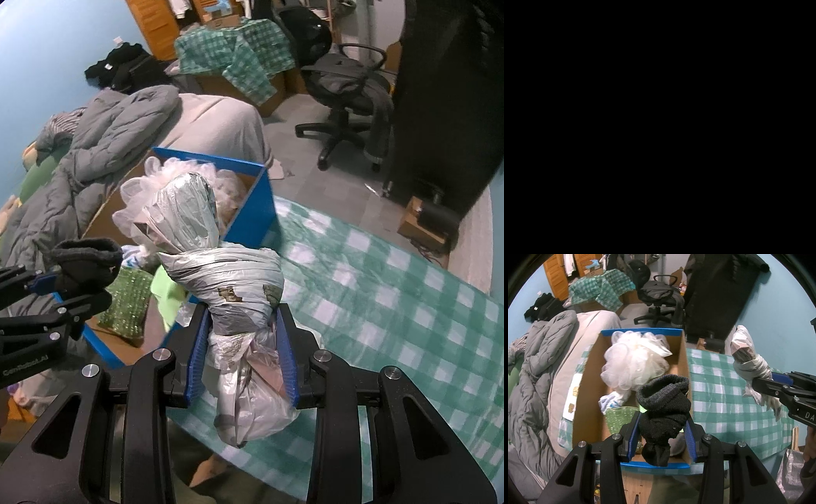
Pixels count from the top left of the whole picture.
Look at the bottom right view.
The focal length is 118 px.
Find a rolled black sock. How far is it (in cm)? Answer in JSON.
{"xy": [664, 406], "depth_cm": 8.8}
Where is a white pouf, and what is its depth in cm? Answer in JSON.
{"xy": [633, 362], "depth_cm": 22.2}
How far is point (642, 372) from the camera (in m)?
0.232
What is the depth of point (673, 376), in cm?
12.0
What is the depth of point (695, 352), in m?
0.387
